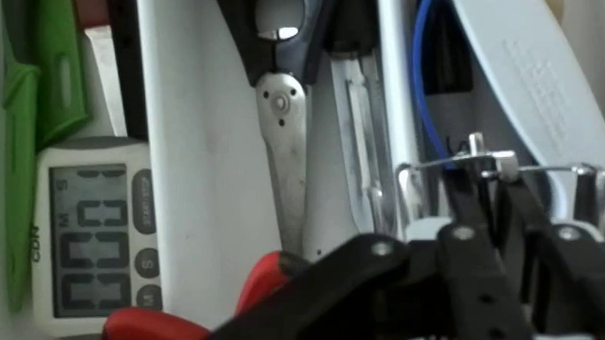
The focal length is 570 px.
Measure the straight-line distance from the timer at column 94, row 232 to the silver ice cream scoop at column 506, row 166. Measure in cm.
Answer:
17.4 centimetres
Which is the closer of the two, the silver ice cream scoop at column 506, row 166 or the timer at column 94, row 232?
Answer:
the silver ice cream scoop
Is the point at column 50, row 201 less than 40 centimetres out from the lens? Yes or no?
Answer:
yes
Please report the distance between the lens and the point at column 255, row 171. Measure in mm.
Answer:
250 millimetres
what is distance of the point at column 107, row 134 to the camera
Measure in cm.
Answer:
26.0 centimetres
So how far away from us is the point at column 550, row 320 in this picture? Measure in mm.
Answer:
120 millimetres
